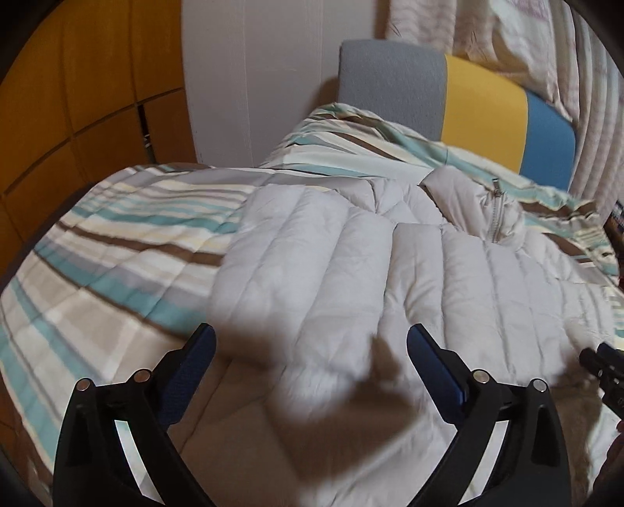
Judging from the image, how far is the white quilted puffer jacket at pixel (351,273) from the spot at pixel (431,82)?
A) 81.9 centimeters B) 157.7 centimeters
A

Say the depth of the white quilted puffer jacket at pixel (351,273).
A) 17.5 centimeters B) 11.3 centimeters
A

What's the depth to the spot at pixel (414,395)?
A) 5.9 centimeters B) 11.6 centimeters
B

